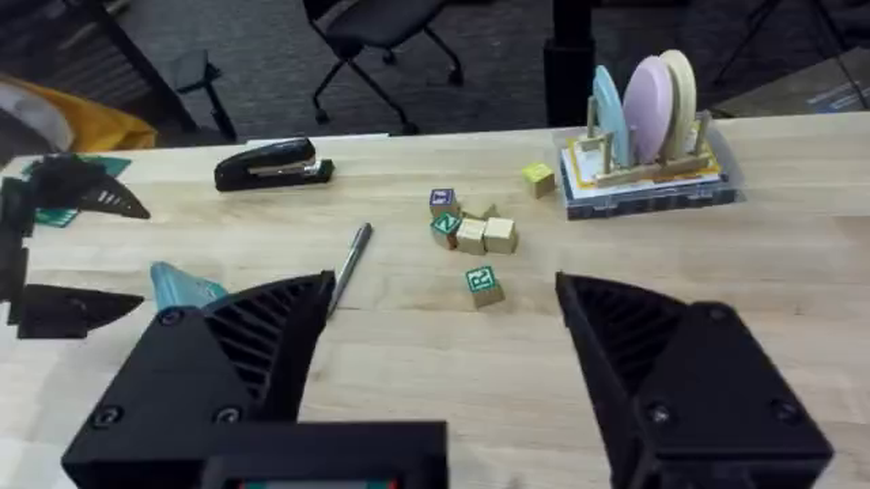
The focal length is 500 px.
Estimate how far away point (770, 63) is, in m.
2.106
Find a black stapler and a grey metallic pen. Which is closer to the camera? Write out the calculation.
Black stapler: at (279, 165), depth: about 73.0 cm
Grey metallic pen: at (363, 232), depth: about 64.0 cm
Comparison: 64.0 < 73.0
Closer to the camera: grey metallic pen
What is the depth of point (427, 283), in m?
0.578
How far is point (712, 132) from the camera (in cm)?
60.2
